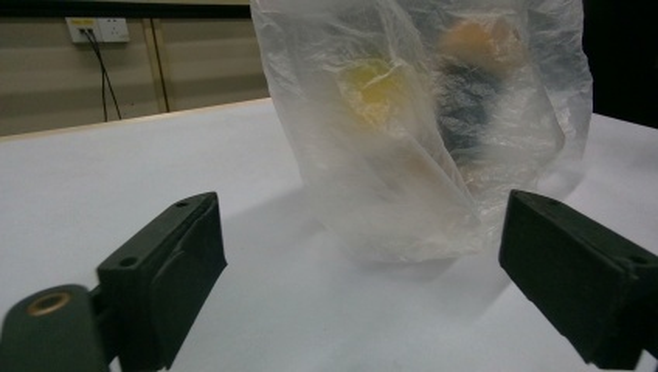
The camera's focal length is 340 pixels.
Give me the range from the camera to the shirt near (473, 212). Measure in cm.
not in the image
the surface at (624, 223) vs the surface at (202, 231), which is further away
the surface at (624, 223)
